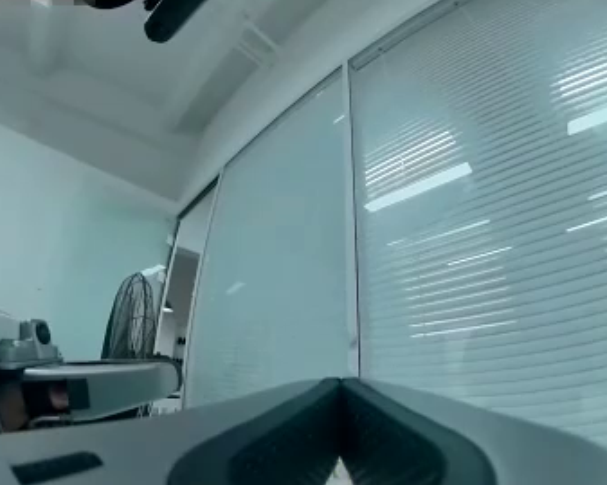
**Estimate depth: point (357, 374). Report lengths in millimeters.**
Roughly 598 mm.

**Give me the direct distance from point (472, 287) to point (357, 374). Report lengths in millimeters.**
It's about 332 mm.

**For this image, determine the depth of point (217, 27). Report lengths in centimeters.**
Its depth is about 181.2 cm.

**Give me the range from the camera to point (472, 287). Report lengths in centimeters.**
Maybe 47.7 cm.

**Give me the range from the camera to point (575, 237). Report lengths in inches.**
Around 13.7 in.

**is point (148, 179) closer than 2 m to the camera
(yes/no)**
No

